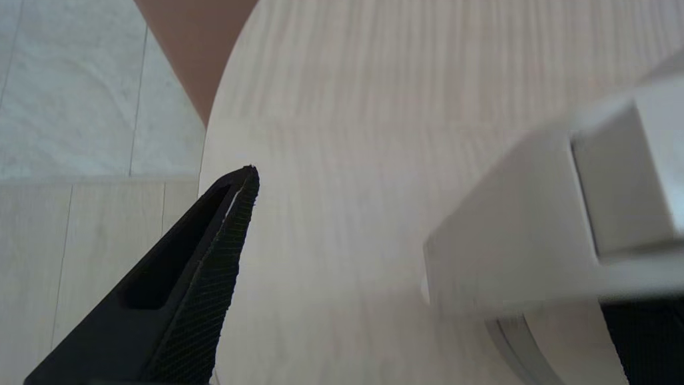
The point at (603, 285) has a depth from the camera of 6.0 cm.
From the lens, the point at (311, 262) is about 22.9 cm away.
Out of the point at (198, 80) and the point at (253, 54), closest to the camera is the point at (253, 54).
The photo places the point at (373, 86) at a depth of 26.3 cm.
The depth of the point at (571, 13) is 28.9 cm.
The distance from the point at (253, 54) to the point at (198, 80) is 48.0 cm.
